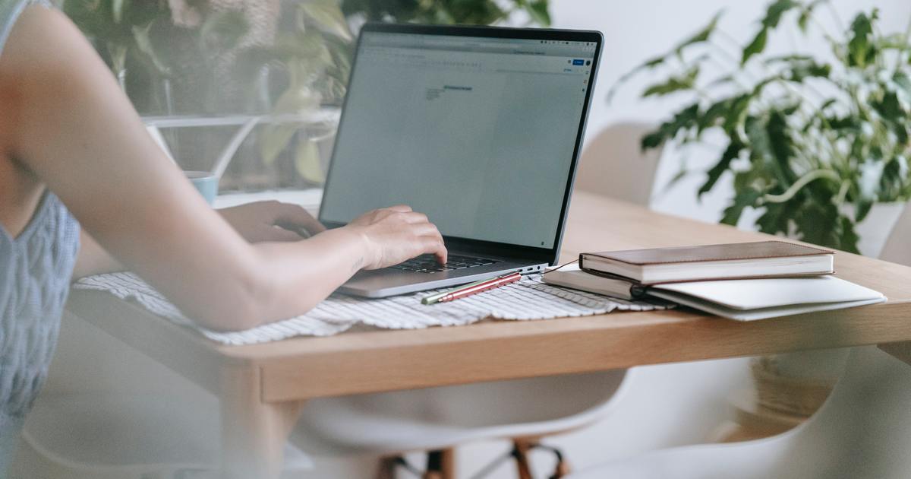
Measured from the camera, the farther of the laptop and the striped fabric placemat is the laptop.
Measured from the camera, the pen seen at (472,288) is 865 millimetres away.
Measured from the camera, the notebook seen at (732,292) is 828 millimetres away.
